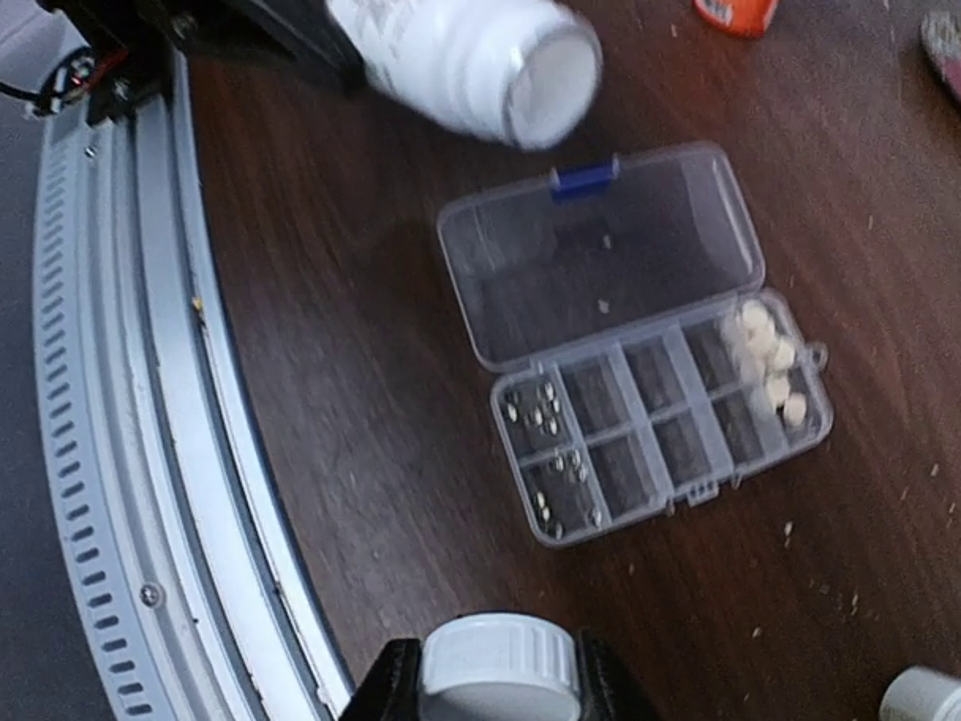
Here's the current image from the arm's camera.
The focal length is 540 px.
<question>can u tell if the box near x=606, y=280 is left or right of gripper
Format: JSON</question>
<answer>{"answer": "right"}</answer>
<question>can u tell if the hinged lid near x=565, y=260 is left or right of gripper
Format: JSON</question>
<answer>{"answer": "right"}</answer>
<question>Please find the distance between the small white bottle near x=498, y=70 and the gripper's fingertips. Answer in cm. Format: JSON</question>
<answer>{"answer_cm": 10.5}</answer>
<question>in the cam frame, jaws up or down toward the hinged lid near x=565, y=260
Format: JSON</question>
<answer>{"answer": "up"}</answer>
